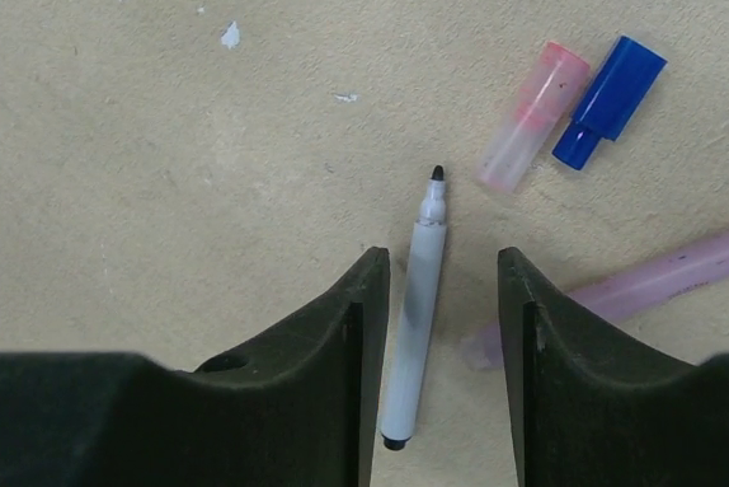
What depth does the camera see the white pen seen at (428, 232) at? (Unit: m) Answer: 0.15 m.
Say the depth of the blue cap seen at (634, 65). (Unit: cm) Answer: 13 cm.
